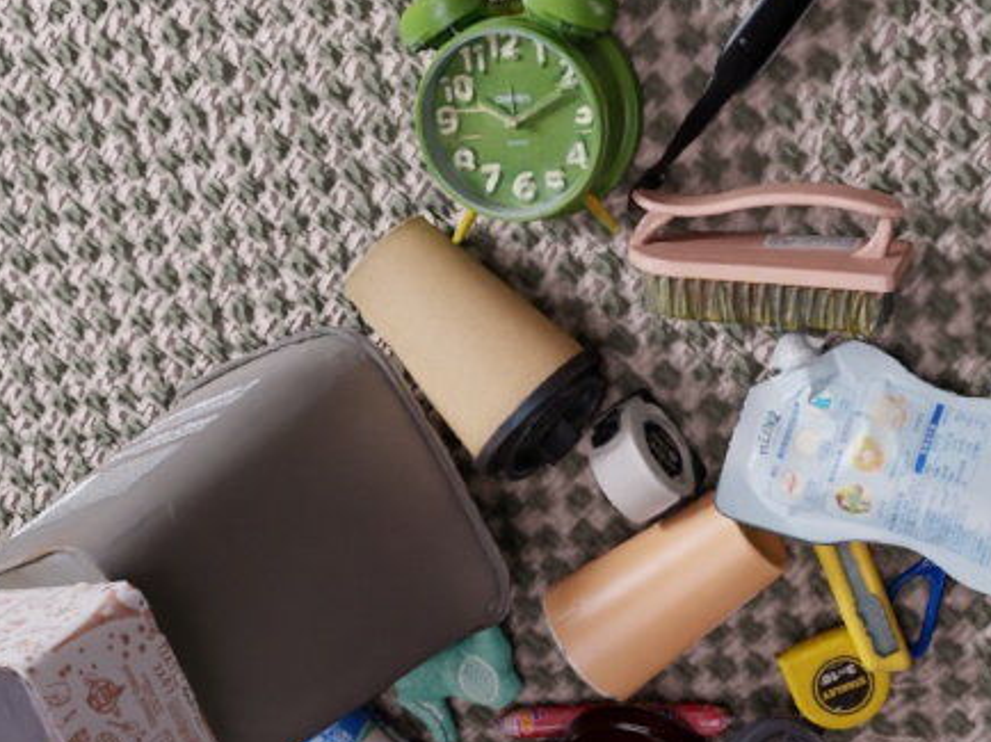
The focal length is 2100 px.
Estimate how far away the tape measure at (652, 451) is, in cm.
114.0
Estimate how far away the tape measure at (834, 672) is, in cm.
118.0
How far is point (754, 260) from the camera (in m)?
1.048
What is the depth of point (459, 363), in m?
1.085
